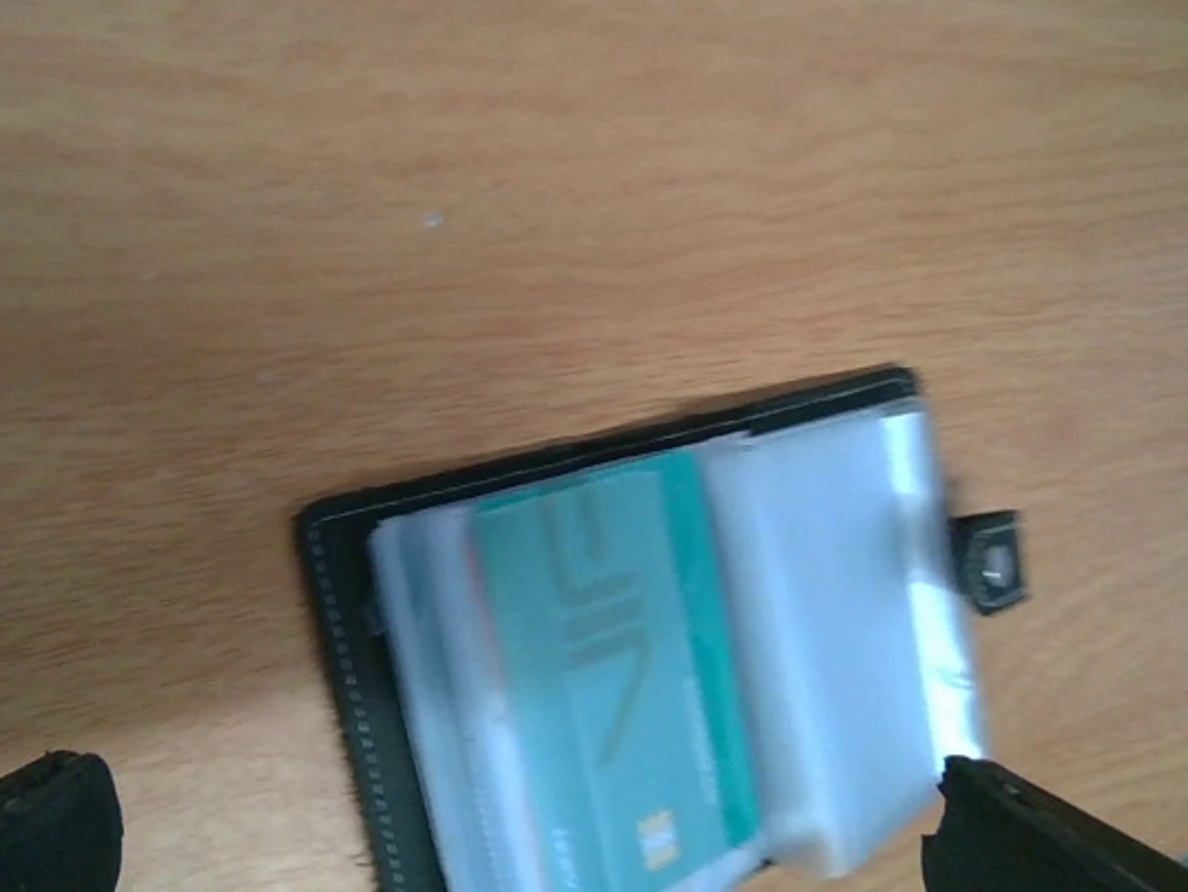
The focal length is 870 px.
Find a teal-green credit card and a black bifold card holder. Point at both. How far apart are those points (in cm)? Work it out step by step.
Teal-green credit card: pixel (602, 585), depth ≈ 16.6 cm
Black bifold card holder: pixel (751, 578), depth ≈ 18.3 cm
Offset in the image plane ≈ 3.3 cm
Depth offset = 18.3 − 16.6 = 1.7 cm
Distance = √(offset in the image plane² + depth offset²) = √(3.3² + 1.7²) = 3.7 cm
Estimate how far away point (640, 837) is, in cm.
16.9
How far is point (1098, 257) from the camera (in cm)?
25.2
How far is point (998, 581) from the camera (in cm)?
19.2
